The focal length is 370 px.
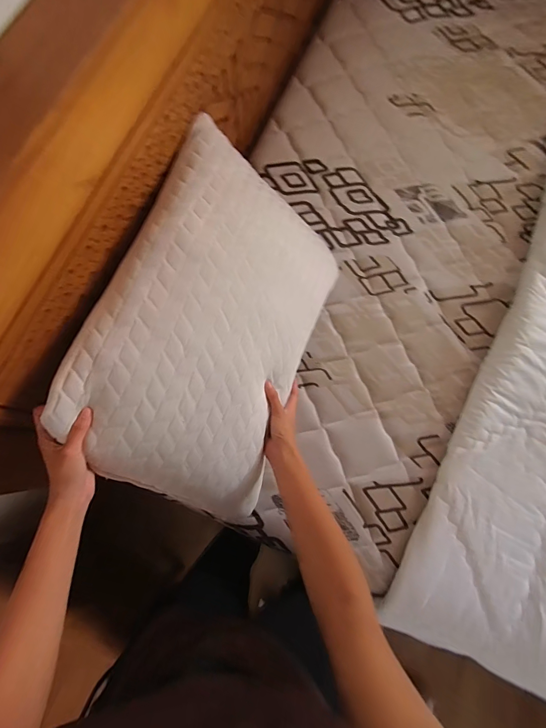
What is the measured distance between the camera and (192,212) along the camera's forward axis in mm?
496

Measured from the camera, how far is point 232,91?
650 millimetres

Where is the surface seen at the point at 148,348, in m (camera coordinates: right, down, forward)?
(-0.150, -0.019, 0.444)

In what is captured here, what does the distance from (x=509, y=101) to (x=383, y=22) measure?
0.374 m

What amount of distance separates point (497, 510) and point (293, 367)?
0.429 m

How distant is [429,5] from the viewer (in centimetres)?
96.9

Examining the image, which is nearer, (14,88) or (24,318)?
(14,88)

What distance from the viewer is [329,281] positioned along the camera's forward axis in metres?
0.688

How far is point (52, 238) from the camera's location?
39.1 cm

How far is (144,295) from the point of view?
1.496 ft

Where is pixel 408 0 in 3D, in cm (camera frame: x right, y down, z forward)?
(35.6, -95.9, 96.9)

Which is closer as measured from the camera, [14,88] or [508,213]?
[14,88]

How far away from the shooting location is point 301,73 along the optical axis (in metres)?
0.909

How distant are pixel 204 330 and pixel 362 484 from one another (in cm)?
41.0

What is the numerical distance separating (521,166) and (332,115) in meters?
0.457

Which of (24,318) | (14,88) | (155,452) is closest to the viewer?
(14,88)

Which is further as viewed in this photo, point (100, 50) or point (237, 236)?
point (237, 236)

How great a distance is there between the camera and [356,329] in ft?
2.409

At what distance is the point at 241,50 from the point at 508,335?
70.2 centimetres

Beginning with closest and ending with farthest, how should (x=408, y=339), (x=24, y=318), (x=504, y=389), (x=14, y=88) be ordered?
(x=14, y=88), (x=24, y=318), (x=504, y=389), (x=408, y=339)

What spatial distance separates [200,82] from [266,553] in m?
1.226

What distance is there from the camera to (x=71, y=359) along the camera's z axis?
0.431 metres

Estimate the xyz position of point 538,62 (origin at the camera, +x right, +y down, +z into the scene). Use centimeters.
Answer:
(67.5, -76.7, 93.6)
